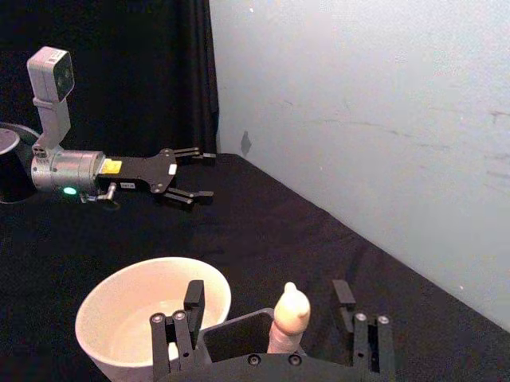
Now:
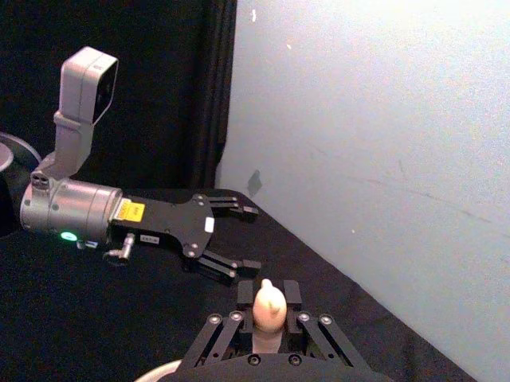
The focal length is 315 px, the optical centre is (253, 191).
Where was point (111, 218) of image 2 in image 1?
[97, 173]
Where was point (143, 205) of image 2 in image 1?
[120, 161]
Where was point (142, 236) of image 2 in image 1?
[121, 184]
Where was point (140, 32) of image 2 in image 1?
[121, 20]
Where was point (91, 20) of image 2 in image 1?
[76, 18]
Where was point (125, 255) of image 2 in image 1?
[109, 197]
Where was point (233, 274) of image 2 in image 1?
[190, 202]
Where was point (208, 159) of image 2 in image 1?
[205, 128]
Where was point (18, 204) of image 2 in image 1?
[29, 171]
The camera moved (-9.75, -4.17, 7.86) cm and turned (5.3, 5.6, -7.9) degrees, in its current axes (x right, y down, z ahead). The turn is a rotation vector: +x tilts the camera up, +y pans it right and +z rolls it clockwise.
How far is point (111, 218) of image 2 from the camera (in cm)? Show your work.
Same point in image 1: (97, 173)
Lens distortion: small
Without the rotation = (97, 173) rotated by (-5.3, -5.6, 7.9) degrees = (60, 177)
Parallax in x = 60 − 111 = -51 px
Pixels from centre = 60 − 253 = -193 px
Depth = (focal length × move right − pixels from centre × move ahead) / parallax = (315 × (-9.75) − (-193) × 7.86) / (-51) = (-3071.25 − (-1516.98)) / (-51) = -1554.27 / (-51) = 30.5 cm
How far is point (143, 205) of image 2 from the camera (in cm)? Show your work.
Same point in image 1: (120, 161)
Lens distortion: small
Without the rotation = (120, 161) rotated by (-5.3, -5.6, 7.9) degrees = (87, 169)
Parallax in x = 87 − 143 = -56 px
Pixels from centre = 87 − 253 = -166 px
Depth = (focal length × move right − pixels from centre × move ahead) / parallax = (315 × (-9.75) − (-166) × 7.86) / (-56) = (-3071.25 − (-1304.76)) / (-56) = -1766.49 / (-56) = 31.5 cm
